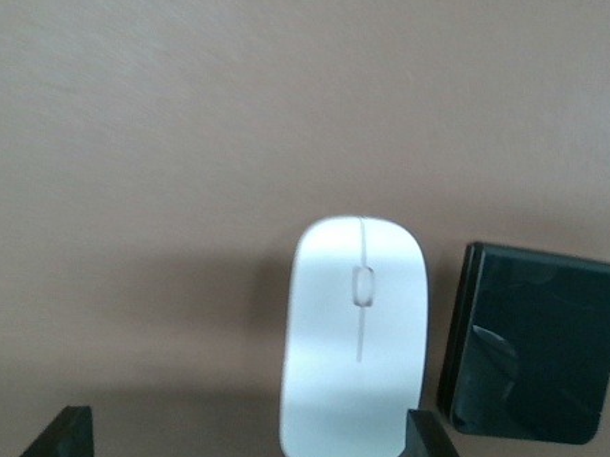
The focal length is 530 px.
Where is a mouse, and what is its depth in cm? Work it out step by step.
Location: (354, 361)
Opposite edges: (286, 339), (426, 351)
Size in the image = √((426 − 286)² + (351 − 339)²) = 141 px
True size ≈ 5.9 cm
Depth = focal length × true size ÷ size in the image = 530 × 5.9 ÷ 141 = 22.2 cm
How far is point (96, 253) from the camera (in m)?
0.225
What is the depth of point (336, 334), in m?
0.218
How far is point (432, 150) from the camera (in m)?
0.235
